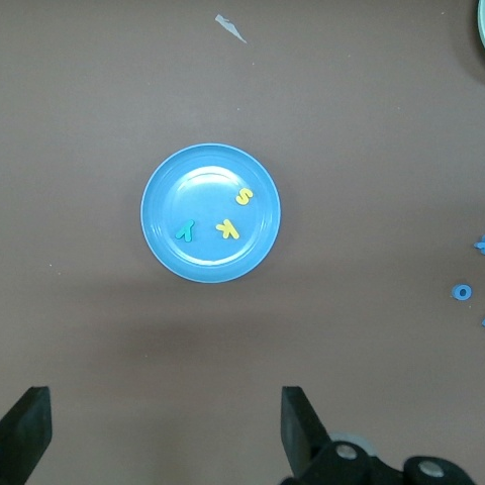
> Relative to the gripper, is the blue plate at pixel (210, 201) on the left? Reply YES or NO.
NO.
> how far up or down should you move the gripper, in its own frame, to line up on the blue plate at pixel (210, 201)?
Up by 3.6 inches.
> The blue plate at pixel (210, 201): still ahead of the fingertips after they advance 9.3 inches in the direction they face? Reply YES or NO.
YES.
